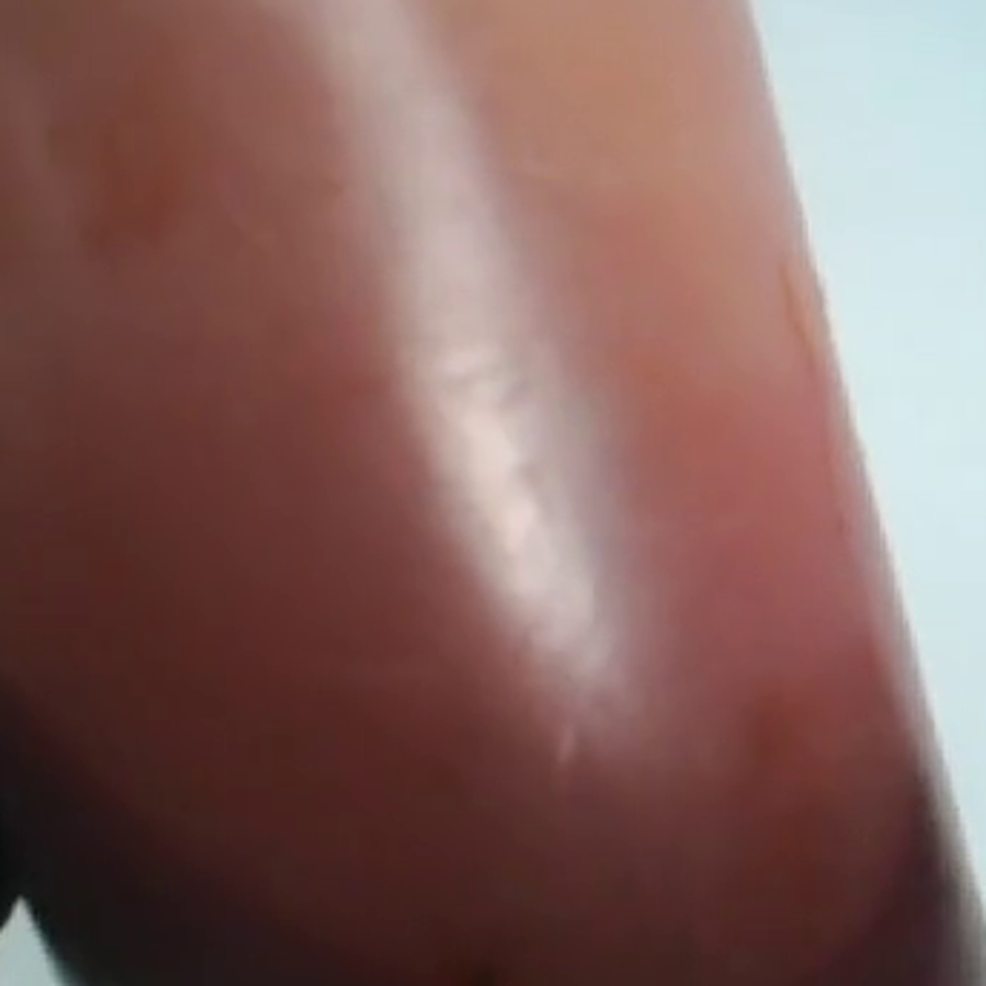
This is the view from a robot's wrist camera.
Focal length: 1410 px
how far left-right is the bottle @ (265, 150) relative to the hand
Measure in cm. About 2.0 centimetres left, I think.
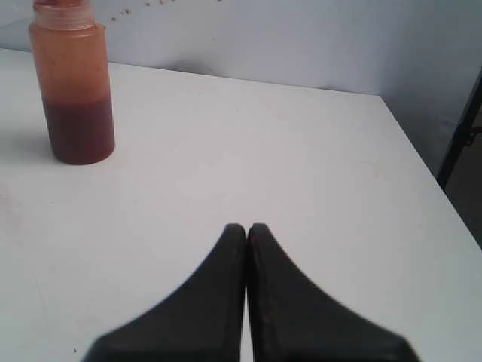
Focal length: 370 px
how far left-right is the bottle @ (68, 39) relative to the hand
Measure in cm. About 16.2 centimetres left, I think.
